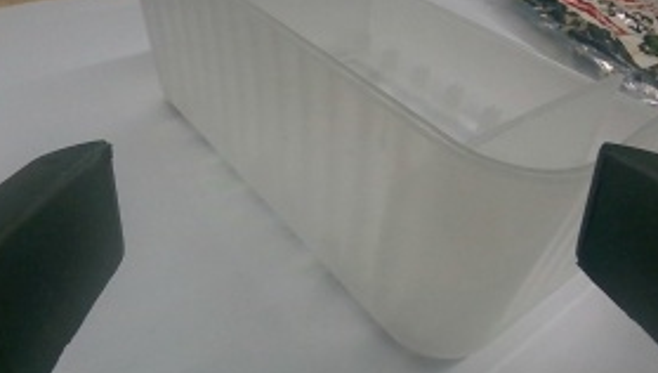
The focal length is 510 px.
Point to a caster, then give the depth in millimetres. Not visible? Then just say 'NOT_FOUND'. NOT_FOUND
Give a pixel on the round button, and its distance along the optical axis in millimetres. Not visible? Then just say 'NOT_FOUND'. NOT_FOUND
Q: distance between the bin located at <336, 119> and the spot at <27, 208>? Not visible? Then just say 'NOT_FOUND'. Close to 91 mm.
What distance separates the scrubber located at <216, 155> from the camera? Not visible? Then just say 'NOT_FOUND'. NOT_FOUND
